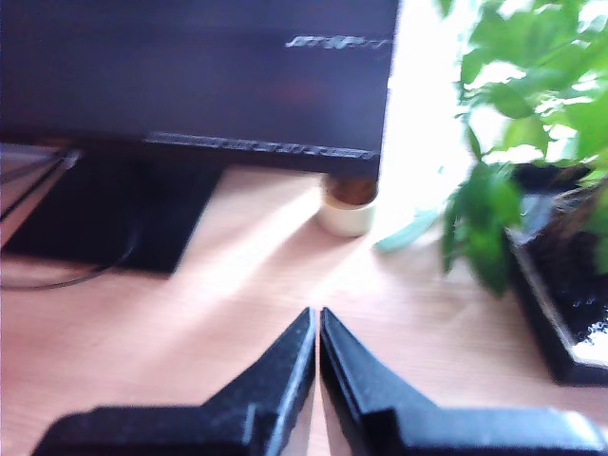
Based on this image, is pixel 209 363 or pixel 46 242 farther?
pixel 46 242

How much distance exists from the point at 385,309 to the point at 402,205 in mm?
131

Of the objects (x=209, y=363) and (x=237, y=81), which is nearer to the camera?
(x=237, y=81)

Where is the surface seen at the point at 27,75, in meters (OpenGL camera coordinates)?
(-0.212, 0.116, -0.322)

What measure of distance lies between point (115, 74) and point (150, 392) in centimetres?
23.4

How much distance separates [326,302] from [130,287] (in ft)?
0.587

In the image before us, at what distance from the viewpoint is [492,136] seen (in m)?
0.308

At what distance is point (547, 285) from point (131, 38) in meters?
0.358

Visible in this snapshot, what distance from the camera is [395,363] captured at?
0.334 meters

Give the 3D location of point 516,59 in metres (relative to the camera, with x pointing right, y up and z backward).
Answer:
(0.134, 0.111, -0.281)

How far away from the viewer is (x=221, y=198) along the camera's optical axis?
1.552ft

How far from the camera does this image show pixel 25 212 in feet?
1.527

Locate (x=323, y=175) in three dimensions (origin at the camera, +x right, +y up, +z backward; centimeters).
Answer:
(1.0, 4.3, -33.3)

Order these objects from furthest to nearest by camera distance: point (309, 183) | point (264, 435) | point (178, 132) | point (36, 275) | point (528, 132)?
point (309, 183), point (36, 275), point (178, 132), point (528, 132), point (264, 435)

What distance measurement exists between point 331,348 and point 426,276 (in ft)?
1.003

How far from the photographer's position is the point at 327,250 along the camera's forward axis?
0.416 metres

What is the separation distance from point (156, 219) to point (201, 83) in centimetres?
18.7

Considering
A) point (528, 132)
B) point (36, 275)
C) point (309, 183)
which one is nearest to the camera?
point (528, 132)

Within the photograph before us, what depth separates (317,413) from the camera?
0.310m

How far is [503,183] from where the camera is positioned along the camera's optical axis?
0.329 meters

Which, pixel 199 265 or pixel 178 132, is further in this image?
pixel 199 265

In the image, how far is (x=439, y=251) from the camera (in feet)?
1.345

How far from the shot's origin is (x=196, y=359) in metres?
0.342
